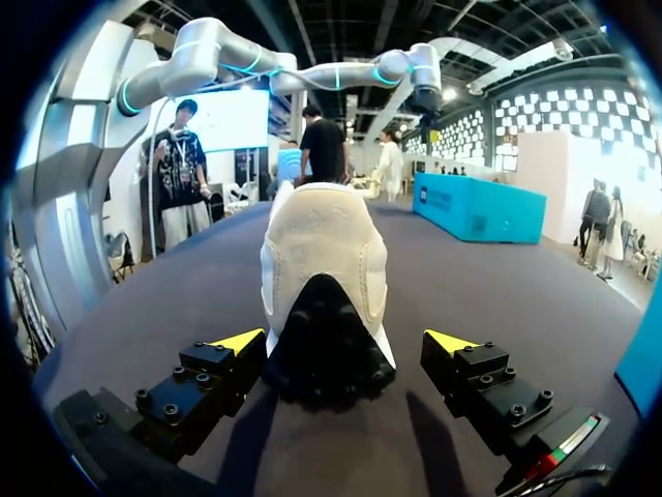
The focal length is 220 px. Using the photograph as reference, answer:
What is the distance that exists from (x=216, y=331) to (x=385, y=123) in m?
7.700

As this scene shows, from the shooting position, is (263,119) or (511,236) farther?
(263,119)

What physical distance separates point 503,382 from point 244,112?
2383 millimetres

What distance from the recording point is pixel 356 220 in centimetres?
9.6

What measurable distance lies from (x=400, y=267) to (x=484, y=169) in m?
6.986

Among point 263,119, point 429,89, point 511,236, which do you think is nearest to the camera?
point 511,236

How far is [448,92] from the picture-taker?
4.625 meters

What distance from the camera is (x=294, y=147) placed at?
3151 millimetres

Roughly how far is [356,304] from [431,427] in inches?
3.62

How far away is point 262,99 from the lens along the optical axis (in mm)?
1658

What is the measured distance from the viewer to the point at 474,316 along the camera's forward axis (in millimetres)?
192

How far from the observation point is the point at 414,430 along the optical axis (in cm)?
9.2

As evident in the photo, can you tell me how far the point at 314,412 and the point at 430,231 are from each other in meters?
0.475

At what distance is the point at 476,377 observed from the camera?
6.1 centimetres

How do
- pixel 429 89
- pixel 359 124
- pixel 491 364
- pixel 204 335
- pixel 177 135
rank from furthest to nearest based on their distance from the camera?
pixel 359 124
pixel 177 135
pixel 429 89
pixel 204 335
pixel 491 364

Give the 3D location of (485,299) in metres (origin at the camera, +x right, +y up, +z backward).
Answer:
(0.168, -0.054, -0.218)

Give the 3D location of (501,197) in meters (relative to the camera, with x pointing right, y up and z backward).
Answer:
(0.352, 0.130, -0.389)

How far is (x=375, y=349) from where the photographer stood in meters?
0.115

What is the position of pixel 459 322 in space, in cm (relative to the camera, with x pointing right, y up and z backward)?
(11.2, -6.6, -18.5)

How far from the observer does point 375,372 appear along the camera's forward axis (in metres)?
0.116

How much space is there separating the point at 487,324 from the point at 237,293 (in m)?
0.273

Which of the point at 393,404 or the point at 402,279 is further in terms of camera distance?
the point at 402,279

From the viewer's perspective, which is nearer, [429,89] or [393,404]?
[393,404]
